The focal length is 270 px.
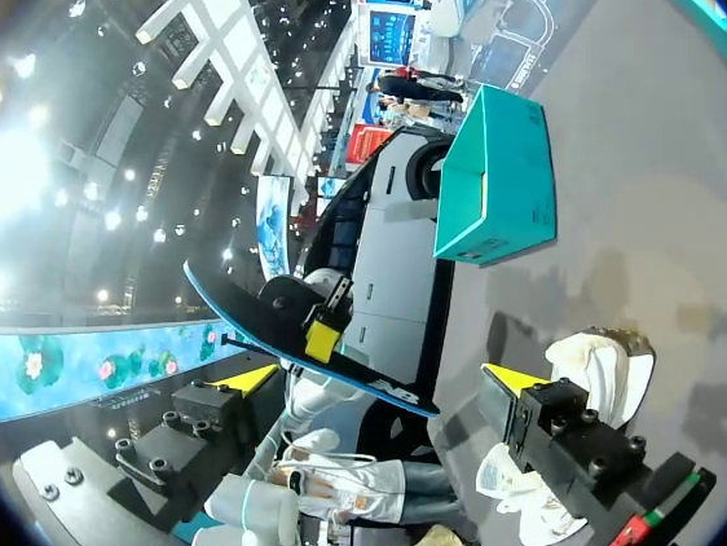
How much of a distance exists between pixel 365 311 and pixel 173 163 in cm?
533.3

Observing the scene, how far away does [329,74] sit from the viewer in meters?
6.878

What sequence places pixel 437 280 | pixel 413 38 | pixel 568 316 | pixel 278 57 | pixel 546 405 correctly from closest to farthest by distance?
pixel 546 405, pixel 568 316, pixel 437 280, pixel 413 38, pixel 278 57

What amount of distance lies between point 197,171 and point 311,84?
4375 millimetres

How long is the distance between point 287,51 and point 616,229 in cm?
937.5

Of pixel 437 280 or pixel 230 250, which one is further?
pixel 230 250

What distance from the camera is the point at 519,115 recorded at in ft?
1.305

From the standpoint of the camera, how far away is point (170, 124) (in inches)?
164.25

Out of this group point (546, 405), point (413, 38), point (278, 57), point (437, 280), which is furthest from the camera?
point (278, 57)

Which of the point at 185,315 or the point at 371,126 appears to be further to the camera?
the point at 371,126

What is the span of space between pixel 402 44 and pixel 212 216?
6.324 metres

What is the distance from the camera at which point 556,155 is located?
0.370 meters

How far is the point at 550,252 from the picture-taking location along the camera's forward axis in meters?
0.388

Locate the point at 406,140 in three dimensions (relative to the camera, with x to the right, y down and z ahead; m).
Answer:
(0.474, -1.509, 2.840)

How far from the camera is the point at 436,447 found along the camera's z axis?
75.6 centimetres

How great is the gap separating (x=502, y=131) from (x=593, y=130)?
16.9 cm

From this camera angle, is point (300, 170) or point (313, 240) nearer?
point (313, 240)

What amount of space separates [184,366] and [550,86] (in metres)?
7.340

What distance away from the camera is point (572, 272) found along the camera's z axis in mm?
322

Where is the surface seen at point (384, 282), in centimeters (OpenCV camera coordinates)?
(20.8, 9.4, 268.9)

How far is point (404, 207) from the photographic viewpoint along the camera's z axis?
33.18 inches

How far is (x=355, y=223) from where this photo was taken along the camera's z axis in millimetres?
2811

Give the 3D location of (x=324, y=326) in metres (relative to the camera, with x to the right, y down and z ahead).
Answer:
(-0.044, 0.059, 0.299)
